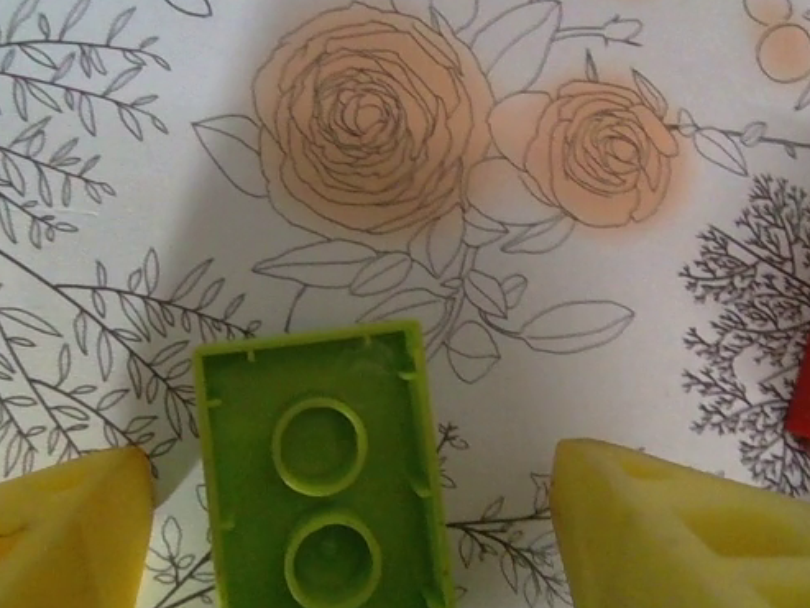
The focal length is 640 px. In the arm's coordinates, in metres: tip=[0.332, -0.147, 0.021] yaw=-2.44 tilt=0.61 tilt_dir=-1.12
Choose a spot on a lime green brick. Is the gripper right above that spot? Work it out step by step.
Lime green brick: at (326, 505)
Going straight down, the gripper lands at: (351, 476)
Gap right in the image ≈ -0.004 m
Gap up in the image ≈ -0.003 m
Image right, in the arm's axes = (cos(yaw), sin(yaw)) = (cos(-2.44), sin(-2.44)) = (-0.764, -0.645)
Image up, in the arm's axes = (-sin(yaw), cos(yaw)) = (0.645, -0.764)
Move = gap right × image right + gap up × image up = -0.004 × (-0.764, -0.645) + (-0.003) × (0.645, -0.764) = (0.001, 0.005) m
Target = tip + move = (0.332, -0.147) + (0.001, 0.005) = (0.333, -0.142) m
Distance to move = √(0.001² + 0.005²) = 0.005 m
Lined up (within 0.02 m)? 0.005 < 0.02, so yes
